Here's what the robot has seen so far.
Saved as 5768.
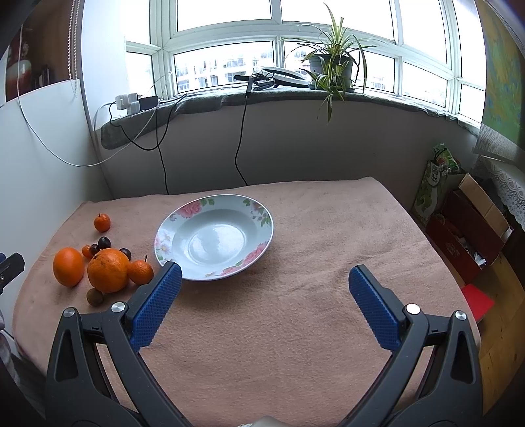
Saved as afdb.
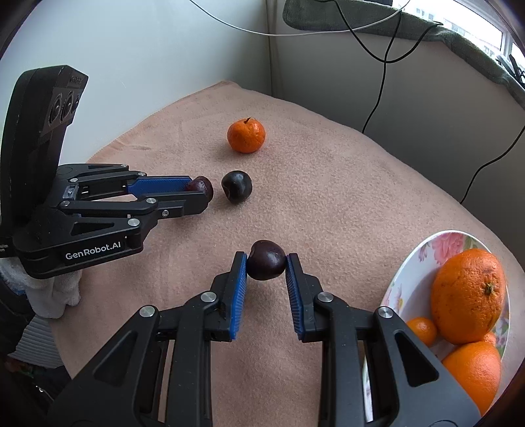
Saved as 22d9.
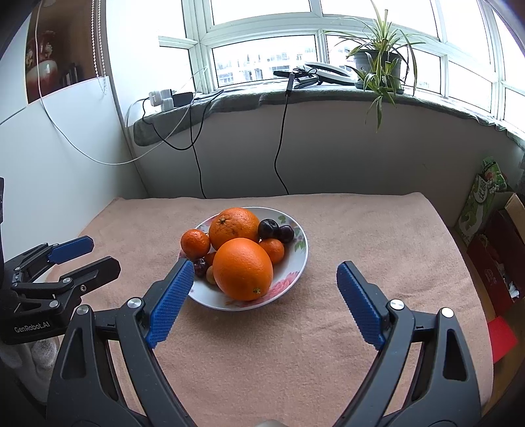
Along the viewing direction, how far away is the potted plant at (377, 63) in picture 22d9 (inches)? Roughly 10.2 inches
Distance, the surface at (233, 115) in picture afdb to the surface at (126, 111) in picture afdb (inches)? Roughly 7.1 inches
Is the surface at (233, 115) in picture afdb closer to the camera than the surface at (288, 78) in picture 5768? Yes
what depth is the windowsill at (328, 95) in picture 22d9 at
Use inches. Roughly 15.4 inches
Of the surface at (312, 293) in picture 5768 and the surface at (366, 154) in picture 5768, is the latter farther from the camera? Yes
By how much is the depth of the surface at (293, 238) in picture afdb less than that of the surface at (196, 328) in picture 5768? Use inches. 1.2 inches
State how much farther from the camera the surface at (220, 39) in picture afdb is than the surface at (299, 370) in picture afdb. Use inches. Roughly 7.0 inches
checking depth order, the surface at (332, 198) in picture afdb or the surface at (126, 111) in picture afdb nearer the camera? The surface at (332, 198) in picture afdb
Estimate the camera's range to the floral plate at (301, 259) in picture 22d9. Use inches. Roughly 9.2 inches
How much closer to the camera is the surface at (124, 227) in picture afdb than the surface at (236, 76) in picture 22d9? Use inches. 38.8 inches
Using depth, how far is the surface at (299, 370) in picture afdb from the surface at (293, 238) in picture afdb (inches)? Roughly 3.9 inches
